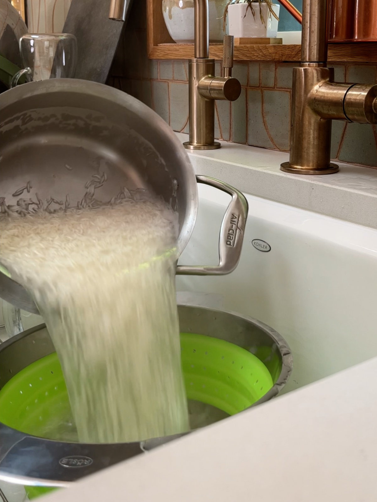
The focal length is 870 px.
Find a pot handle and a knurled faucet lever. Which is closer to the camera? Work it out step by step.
Pot handle: pixel (226, 233), depth ~ 86.3 cm
Knurled faucet lever: pixel (227, 56), depth ~ 107.1 cm
Comparison: 86.3 < 107.1
Closer: pot handle
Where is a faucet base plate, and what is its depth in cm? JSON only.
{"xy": [308, 171], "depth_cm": 97.0}
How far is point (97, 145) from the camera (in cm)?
94.5
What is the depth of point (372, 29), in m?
0.924
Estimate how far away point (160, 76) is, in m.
1.340
